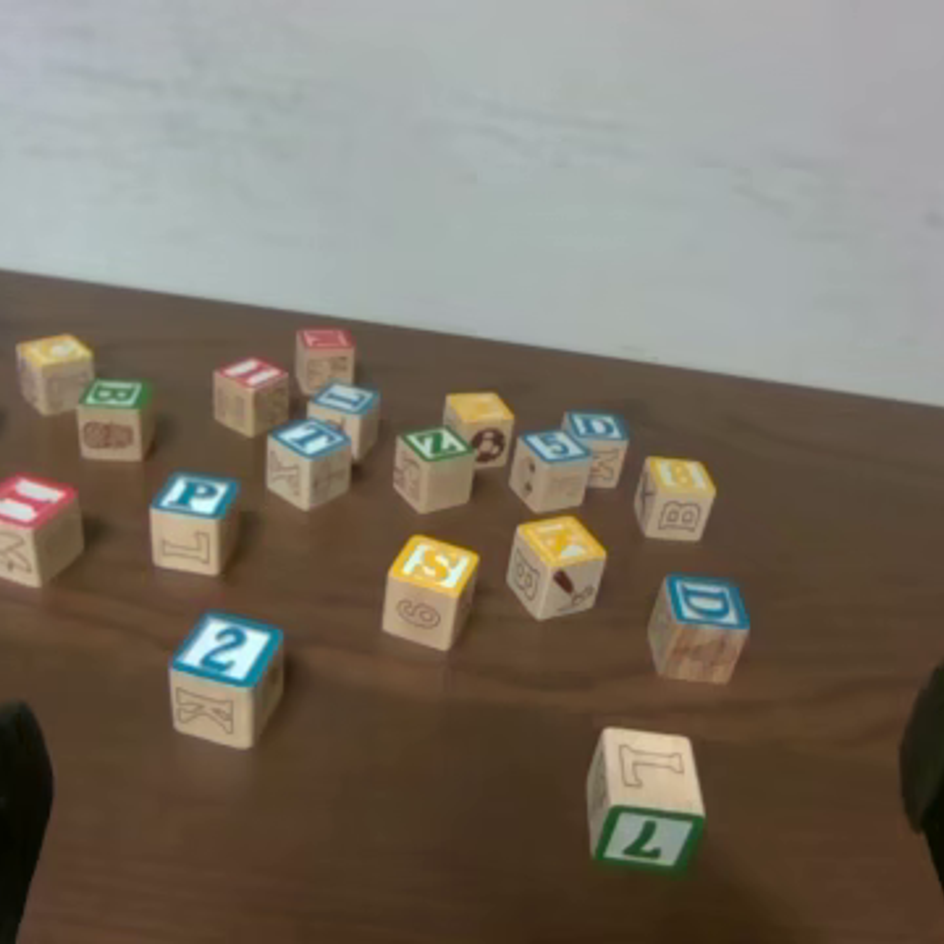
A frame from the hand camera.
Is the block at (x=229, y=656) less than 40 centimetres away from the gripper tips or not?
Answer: Yes
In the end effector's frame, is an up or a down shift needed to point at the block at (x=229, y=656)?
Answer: Down
